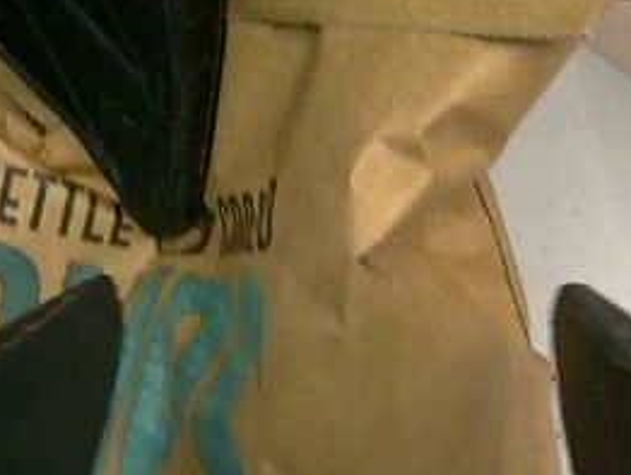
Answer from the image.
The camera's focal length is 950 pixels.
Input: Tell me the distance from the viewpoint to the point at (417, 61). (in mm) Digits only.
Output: 141
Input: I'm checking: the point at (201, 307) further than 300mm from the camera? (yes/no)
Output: No
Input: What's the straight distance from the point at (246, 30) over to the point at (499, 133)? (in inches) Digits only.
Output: 2.0
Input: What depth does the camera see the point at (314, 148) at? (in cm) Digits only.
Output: 14.9
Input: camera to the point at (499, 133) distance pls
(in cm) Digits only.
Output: 14.3
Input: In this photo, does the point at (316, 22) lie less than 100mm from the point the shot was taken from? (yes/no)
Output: No
